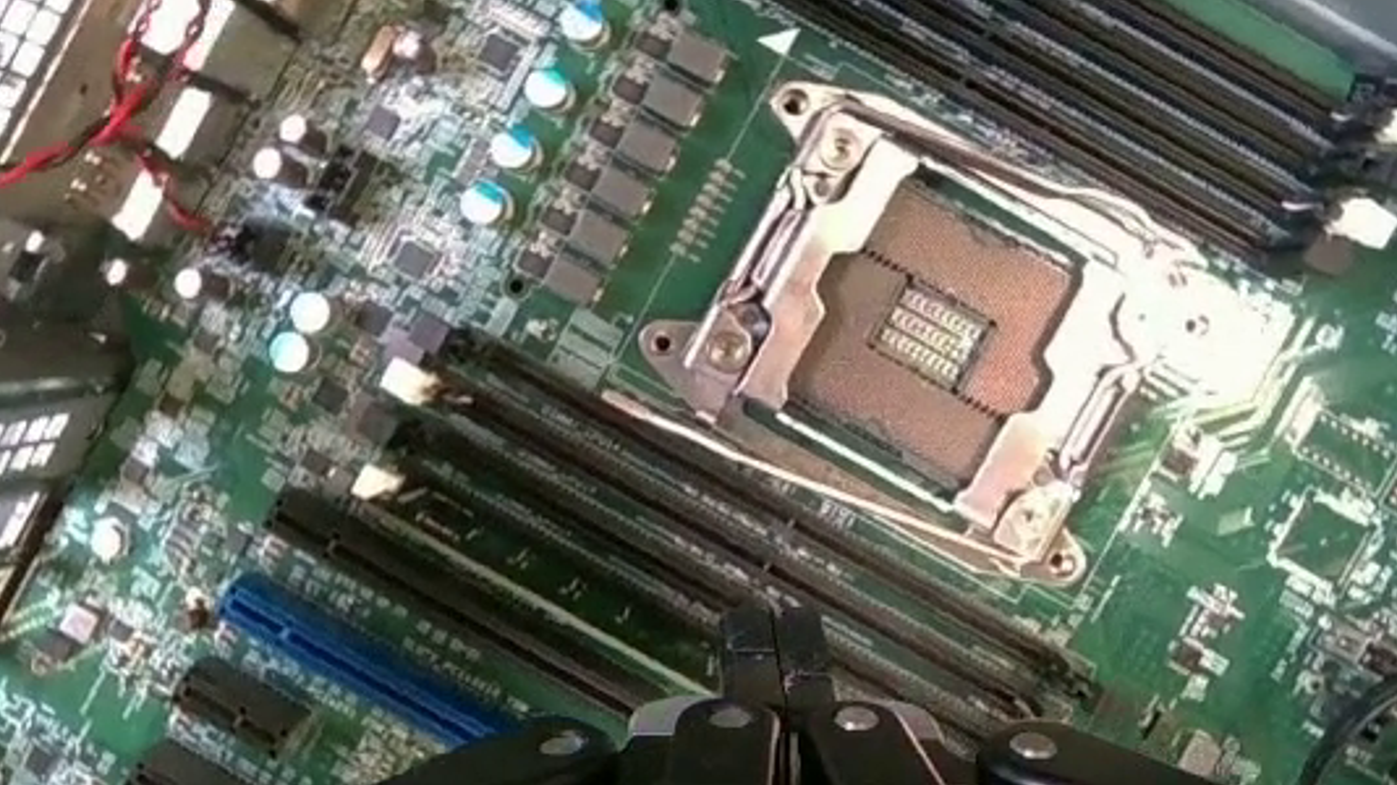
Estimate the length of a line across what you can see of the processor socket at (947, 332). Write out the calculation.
True span: about 8.2 cm
Edge pixels: (759, 225), (1116, 429)
Span in the image = sqrt((1116 - 759)^2 + (429 - 225)^2) = 411 px
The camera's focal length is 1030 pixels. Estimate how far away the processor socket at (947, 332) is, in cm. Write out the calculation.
Depth = focal length * true span / span in the image = 1030 * 8.2 / 411 = 20.5 cm
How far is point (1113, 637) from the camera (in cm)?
21.1
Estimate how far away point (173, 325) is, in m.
0.215
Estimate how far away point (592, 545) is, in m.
0.211
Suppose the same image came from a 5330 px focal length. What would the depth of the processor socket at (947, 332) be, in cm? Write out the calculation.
Depth = focal length * true span / span in the image = 5330 * 8.2 / 411 = 106.3 cm
